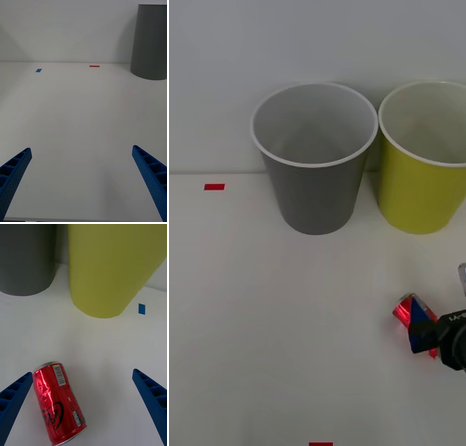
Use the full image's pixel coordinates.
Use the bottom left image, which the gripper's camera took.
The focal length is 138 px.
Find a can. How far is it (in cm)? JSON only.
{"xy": [59, 403], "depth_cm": 18.1}
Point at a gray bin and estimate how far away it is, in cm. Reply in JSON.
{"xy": [26, 255], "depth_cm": 24.1}
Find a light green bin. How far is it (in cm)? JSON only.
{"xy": [107, 265], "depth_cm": 20.6}
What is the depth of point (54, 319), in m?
0.310
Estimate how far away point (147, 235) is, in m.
0.162
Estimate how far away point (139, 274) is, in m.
0.221
